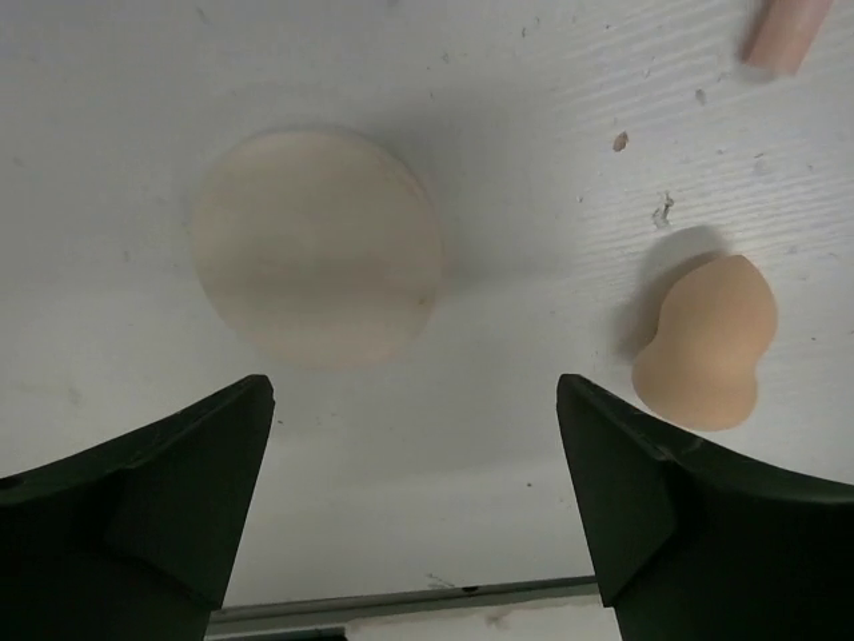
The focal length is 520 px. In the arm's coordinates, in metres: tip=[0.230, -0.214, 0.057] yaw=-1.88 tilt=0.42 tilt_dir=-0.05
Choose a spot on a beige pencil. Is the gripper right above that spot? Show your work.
Beige pencil: at (790, 26)
Where the gripper would land: (430, 308)
Offset right in the image ≈ 0.097 m
Offset up in the image ≈ 0.090 m
Image right, in the arm's axes = (cos(yaw), sin(yaw)) = (cos(-1.88), sin(-1.88)) = (-0.304, -0.953)
Image up, in the arm's axes = (-sin(yaw), cos(yaw)) = (0.953, -0.304)
Move = offset right × image right + offset up × image up = 0.097 × (-0.304, -0.953) + 0.090 × (0.953, -0.304) = (0.056, -0.120) m
New position = tip + move = (0.230, -0.214) + (0.056, -0.120) = (0.286, -0.334) m
Distance to move = √(0.056² + (-0.120)²) = 0.132 m
Lined up (within 0.02 m)? 0.132 ≥ 0.02, so no
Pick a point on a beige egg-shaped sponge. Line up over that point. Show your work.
Beige egg-shaped sponge: at (695, 373)
Where the gripper would land: (430, 308)
Offset right in the image ≈ 0.089 m
Offset up in the image ≈ -0.009 m
Image right, in the arm's axes = (cos(yaw), sin(yaw)) = (cos(-1.88), sin(-1.88)) = (-0.304, -0.953)
Image up, in the arm's axes = (-sin(yaw), cos(yaw)) = (0.953, -0.304)
Move = offset right × image right + offset up × image up = 0.089 × (-0.304, -0.953) + (-0.009) × (0.953, -0.304) = (-0.036, -0.082) m
New position = tip + move = (0.230, -0.214) + (-0.036, -0.082) = (0.194, -0.296) m
Distance to move = √((-0.036)² + (-0.082)²) = 0.090 m
Lined up before moving (within 0.02 m)? 0.090 ≥ 0.02, so no
